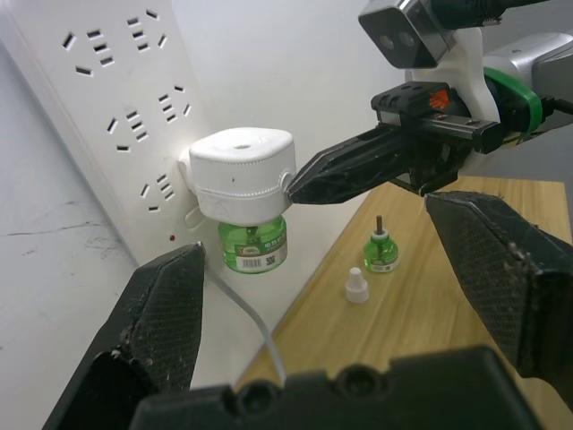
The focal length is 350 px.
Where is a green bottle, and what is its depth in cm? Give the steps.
Pixel: (253, 250)
Endpoints: (223, 250), (286, 242)
Size in pixels = √((286 − 223)² + (250 − 242)²) = 64 px
True size ≈ 3.9 cm
Depth = focal length × true size / size in pixels = 350 × 3.9 / 64 = 21.3 cm
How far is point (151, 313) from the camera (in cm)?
7.1
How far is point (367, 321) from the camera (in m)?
0.398
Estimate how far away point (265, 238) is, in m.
0.211
